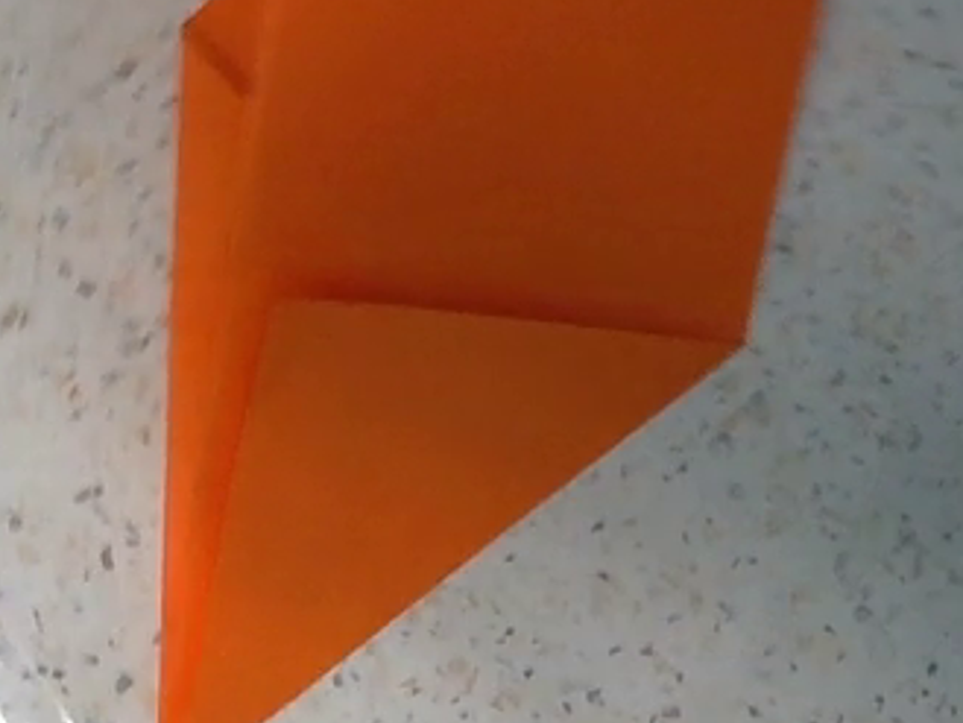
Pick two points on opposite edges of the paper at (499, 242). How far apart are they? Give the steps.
Physical size ≈ 10.6 cm
Endpoints: (175, 164), (753, 303)
Apparent size = sqrt((753 - 175)^2 + (303 - 164)^2) = 594 px
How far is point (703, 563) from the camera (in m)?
0.211
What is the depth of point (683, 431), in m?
0.209
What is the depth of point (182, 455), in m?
0.196
